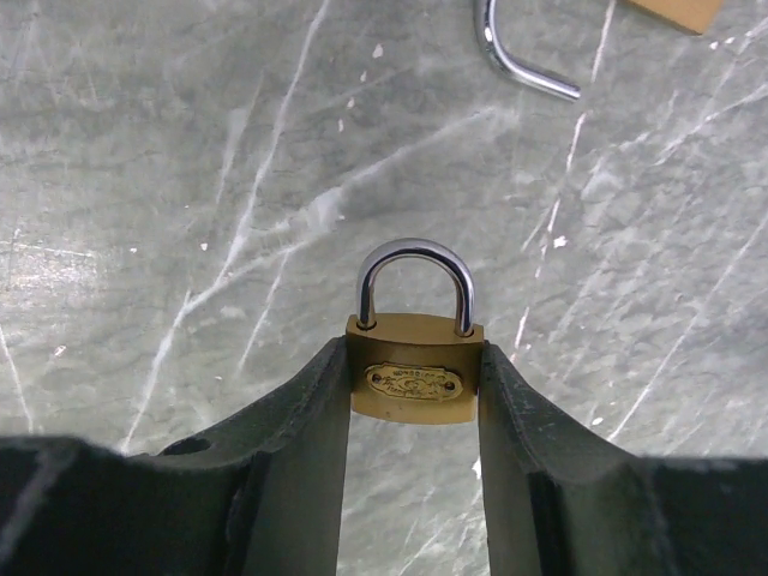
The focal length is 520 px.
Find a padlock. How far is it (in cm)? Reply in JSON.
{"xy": [412, 351], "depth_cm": 13.9}
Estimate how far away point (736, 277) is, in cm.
34.2
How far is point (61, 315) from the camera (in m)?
0.179
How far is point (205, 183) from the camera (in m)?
0.181
